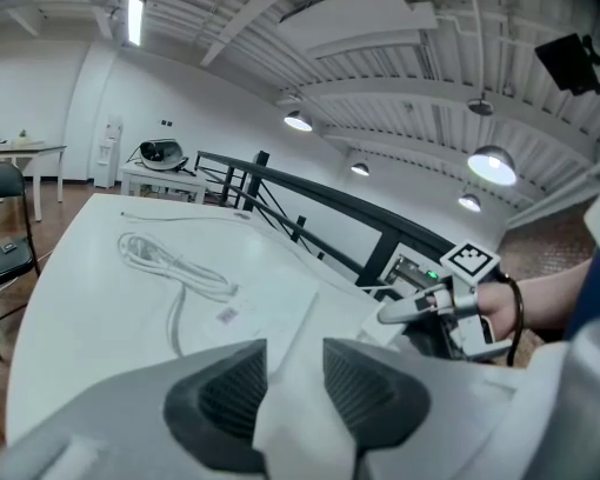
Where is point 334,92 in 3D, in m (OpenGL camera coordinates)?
(0.581, 2.342, -2.374)

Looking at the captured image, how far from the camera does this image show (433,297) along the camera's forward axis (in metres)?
0.215

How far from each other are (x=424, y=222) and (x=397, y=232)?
4665 mm

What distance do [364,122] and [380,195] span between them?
209.7 cm

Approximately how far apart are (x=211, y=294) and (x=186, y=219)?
0.316 meters

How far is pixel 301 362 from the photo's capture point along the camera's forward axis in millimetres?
178

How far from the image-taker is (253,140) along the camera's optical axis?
3.557 metres

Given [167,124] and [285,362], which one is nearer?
[285,362]

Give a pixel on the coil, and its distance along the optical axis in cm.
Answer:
(168, 262), 22.7 cm

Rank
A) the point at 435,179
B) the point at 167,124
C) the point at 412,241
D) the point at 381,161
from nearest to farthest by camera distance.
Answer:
the point at 412,241 < the point at 167,124 < the point at 435,179 < the point at 381,161

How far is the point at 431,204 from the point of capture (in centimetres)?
405.4

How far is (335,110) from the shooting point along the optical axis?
3.393 meters

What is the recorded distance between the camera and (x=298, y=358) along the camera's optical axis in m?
0.183

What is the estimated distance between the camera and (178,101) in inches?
91.29

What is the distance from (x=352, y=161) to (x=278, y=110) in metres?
2.872

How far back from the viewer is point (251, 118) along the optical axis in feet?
10.790

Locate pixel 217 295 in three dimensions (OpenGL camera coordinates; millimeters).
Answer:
(-115, -77, -222)

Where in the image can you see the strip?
(298, 419)

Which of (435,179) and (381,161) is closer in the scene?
(435,179)
